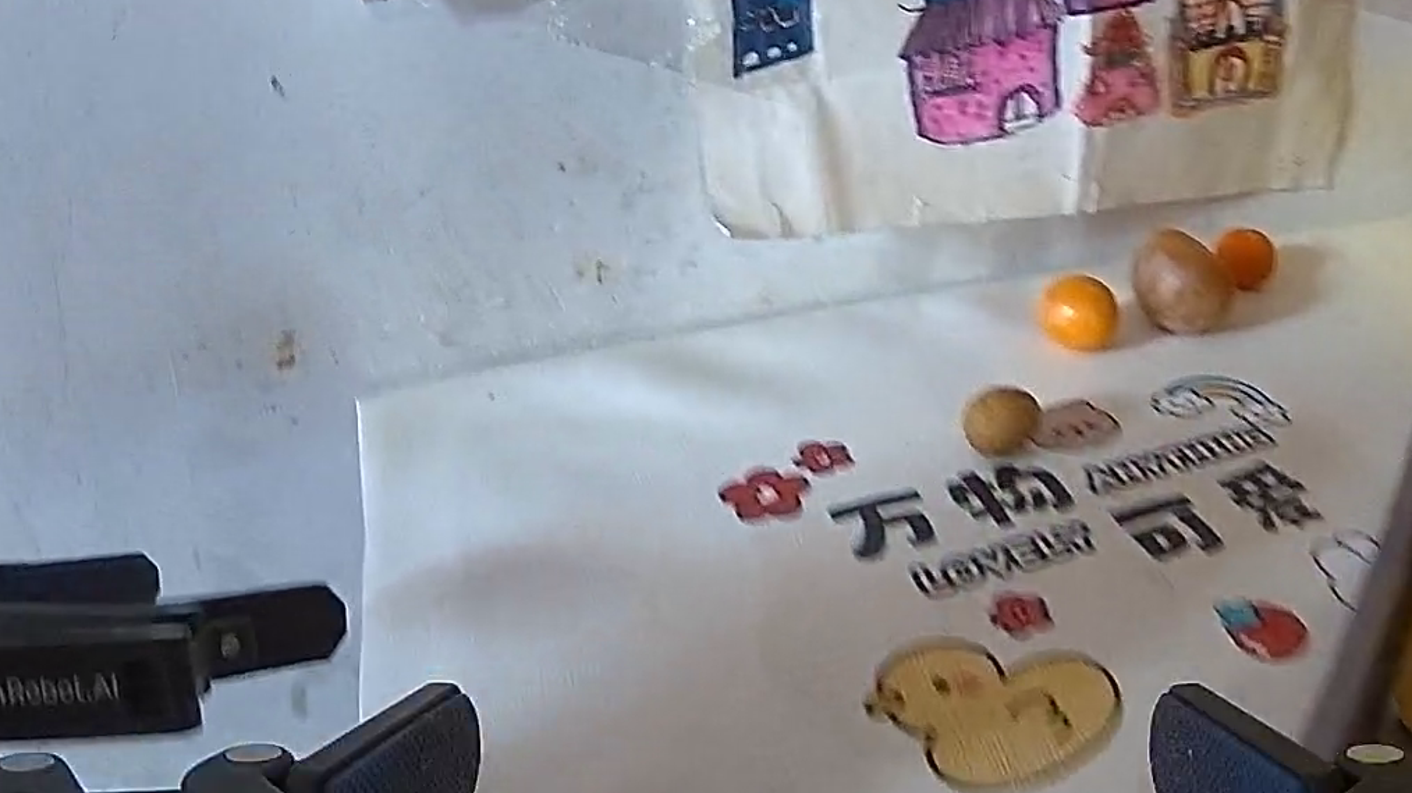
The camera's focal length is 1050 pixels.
(1) What is the real-world size of the sticker @ (992, 731) at its longest? Report lengths in cm.
Solution: around 7.1 centimeters
(2) How far does the sticker @ (992, 731) lie from the point of view of this shot? Report lengths in cm.
Solution: Close to 28.5 centimeters.
(3) Need depth of the brown fruit @ (1185, 291) from the camera. Report lengths in cm.
Solution: It's about 44.8 centimeters away.
